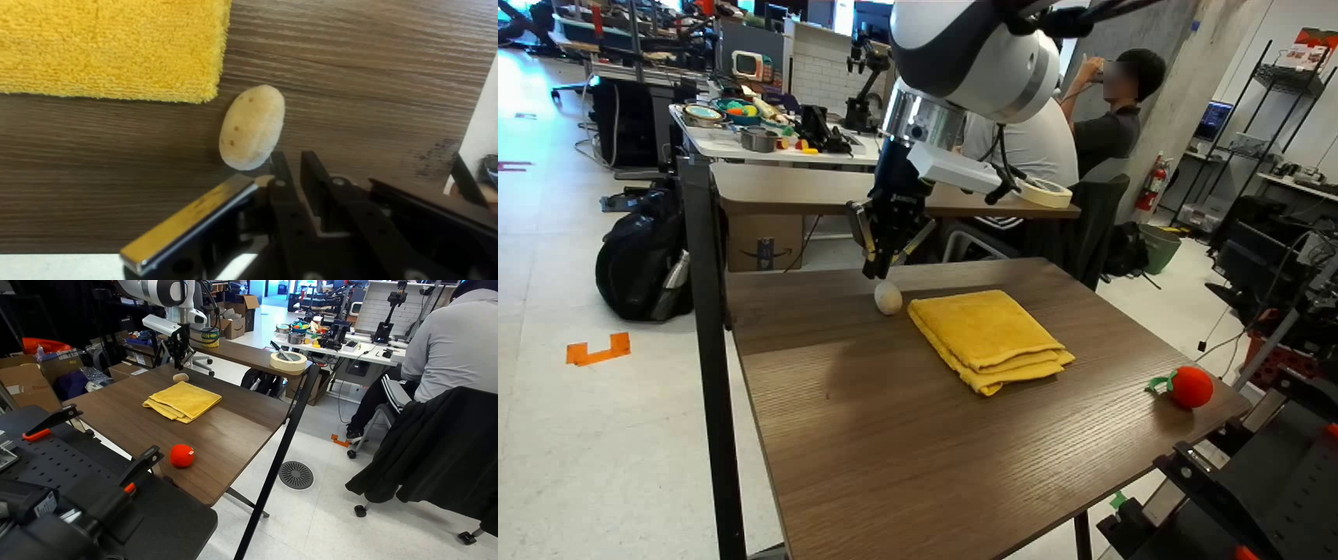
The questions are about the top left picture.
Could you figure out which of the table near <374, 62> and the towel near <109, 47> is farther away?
I think the table.

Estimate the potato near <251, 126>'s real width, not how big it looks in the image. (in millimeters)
That'd be about 40 millimeters.

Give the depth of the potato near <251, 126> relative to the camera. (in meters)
I'd estimate 0.187 meters.

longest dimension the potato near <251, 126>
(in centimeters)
It's 6.3 centimeters long.

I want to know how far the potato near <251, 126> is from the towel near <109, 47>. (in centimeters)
Around 9.8 centimeters, point to point.

